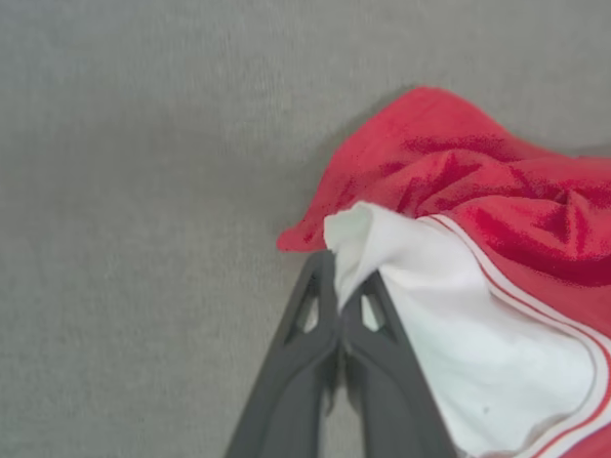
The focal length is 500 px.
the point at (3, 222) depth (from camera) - 288 millimeters.
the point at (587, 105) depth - 349 millimeters.
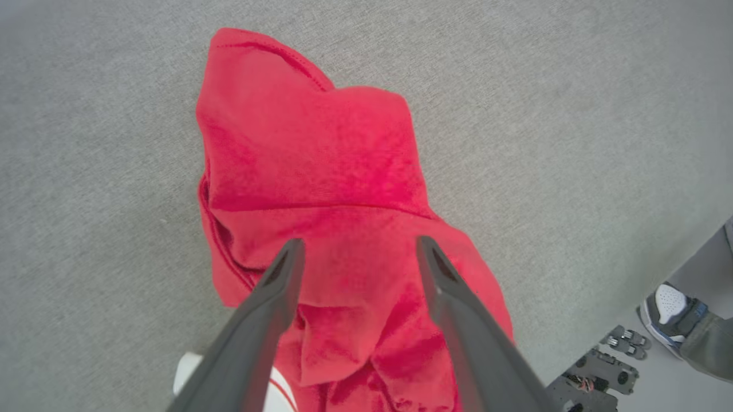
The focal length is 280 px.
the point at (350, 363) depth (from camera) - 147 millimeters.
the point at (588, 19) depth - 231 millimeters.
